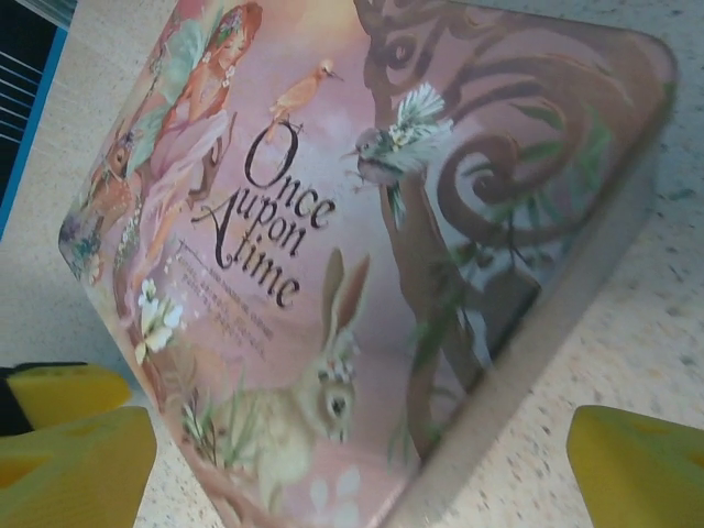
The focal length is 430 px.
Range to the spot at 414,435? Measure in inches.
4.3 inches

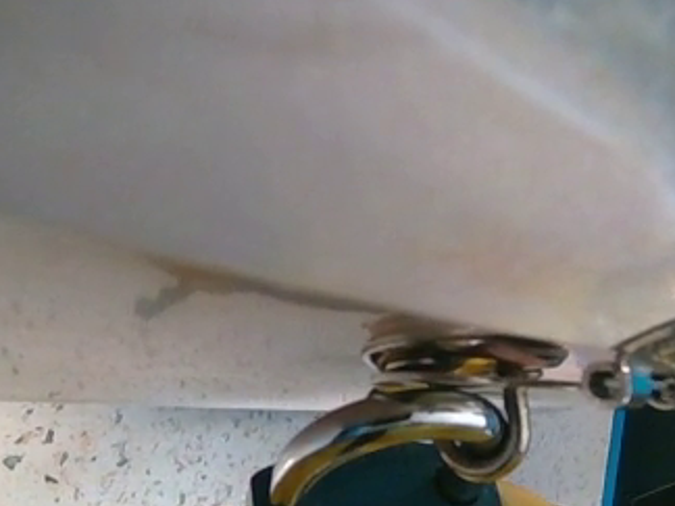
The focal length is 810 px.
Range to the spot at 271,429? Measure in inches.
9.9 inches

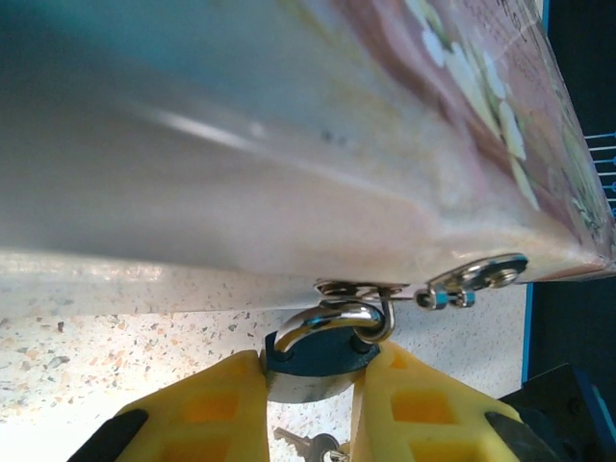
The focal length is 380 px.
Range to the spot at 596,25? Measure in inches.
21.4 inches

